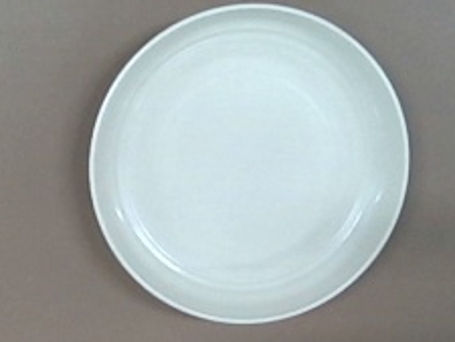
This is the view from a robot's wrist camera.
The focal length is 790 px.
**Question:** Estimate the camera's range to the plate @ (x=251, y=146). [mm] Roughly is fine.
**Answer:** 500 mm

**Question:** Can the hand, opened 140 mm, get around the plate @ (x=251, y=146)?
**Answer:** No

